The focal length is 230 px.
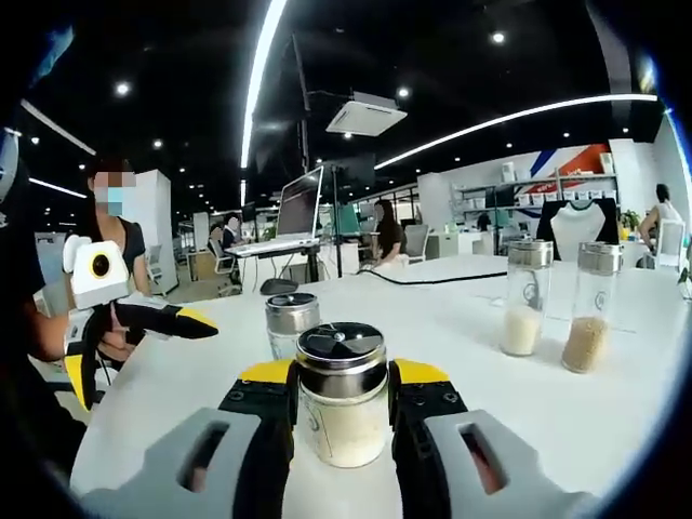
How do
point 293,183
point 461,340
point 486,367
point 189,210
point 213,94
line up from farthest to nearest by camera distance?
point 189,210
point 213,94
point 293,183
point 461,340
point 486,367

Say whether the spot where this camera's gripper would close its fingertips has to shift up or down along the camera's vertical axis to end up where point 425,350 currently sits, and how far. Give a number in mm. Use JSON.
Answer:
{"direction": "down", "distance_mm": 49}

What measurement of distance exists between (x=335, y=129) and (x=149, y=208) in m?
3.982

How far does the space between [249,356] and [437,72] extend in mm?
3394

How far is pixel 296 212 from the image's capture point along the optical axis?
0.814 metres

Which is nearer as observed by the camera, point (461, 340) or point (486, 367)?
point (486, 367)

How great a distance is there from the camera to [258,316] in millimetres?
391

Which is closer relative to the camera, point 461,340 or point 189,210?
point 461,340

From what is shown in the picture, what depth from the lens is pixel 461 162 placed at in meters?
4.675

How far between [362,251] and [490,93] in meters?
3.160

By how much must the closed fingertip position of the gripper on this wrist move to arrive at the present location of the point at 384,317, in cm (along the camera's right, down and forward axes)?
(5.5, 3.8, 22.7)

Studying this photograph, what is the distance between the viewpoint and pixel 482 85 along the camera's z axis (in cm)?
208.3

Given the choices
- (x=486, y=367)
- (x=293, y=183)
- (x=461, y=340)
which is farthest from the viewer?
(x=293, y=183)

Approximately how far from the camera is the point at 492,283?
0.454m

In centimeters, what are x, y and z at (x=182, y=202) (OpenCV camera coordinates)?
(-451.5, -158.3, 511.4)

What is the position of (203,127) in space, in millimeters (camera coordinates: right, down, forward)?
(-2299, -2180, 2784)

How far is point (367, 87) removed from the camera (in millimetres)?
2482

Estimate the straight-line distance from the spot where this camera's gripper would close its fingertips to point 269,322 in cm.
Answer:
8.1

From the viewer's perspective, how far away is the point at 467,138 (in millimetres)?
3860

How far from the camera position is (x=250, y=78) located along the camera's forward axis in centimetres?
159.9

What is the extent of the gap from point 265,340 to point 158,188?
5.285 meters

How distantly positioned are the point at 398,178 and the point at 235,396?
19.413 ft

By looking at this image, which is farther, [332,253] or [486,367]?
[332,253]

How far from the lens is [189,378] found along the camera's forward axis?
182 mm

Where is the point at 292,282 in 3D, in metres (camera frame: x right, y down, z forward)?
(-0.133, 0.062, 0.587)

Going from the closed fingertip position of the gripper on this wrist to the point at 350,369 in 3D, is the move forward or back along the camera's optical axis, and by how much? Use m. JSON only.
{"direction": "back", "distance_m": 0.040}

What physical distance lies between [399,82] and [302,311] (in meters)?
3.385
